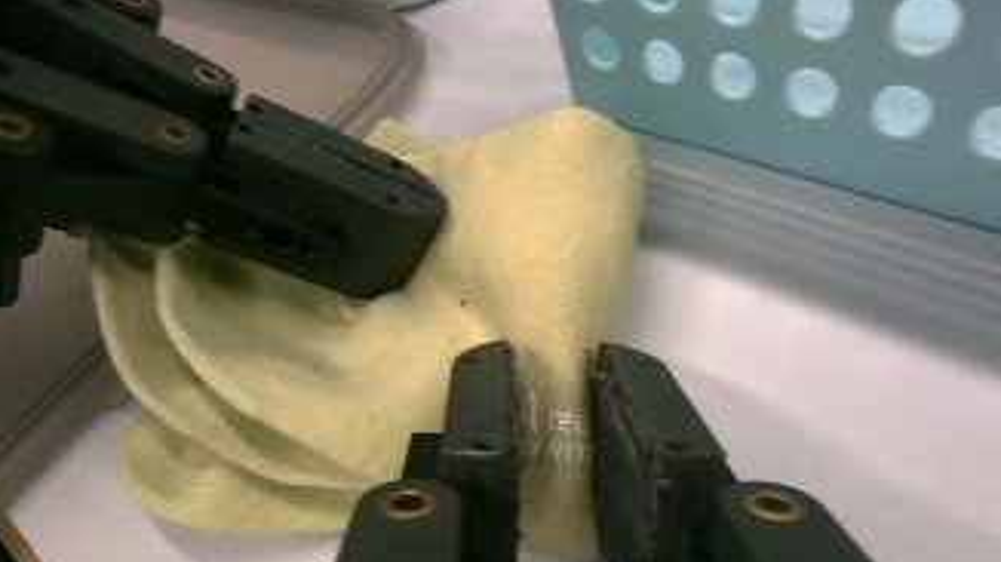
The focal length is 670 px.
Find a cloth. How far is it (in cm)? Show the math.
Location: (287, 376)
Edges: (95, 294), (616, 336)
Apparent size = sqrt((616 - 95)^2 + (336 - 294)^2) = 523 px
Physical size: about 8.8 cm
Distance from the camera = focal length * physical size / apparent size = 670 * 8.8 / 523 = 11.3 cm
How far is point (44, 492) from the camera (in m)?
0.140
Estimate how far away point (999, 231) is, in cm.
11.5
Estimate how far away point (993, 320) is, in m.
0.109
